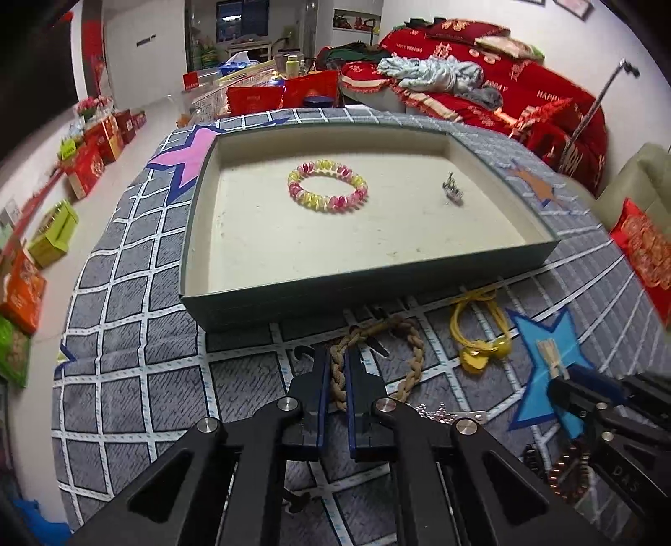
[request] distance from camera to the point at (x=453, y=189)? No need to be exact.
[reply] About 23 cm
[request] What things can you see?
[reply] I can see a shallow tray, several bracelets, a small silver charm, star-shaped patches, black gripper jaws, colourful boxes, and a sofa with a red cover.
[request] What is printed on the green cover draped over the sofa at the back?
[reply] The cover is red, not green.
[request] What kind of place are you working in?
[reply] I'm in an indoor room that looks like a living room, working at a table covered with a grey patterned cloth.
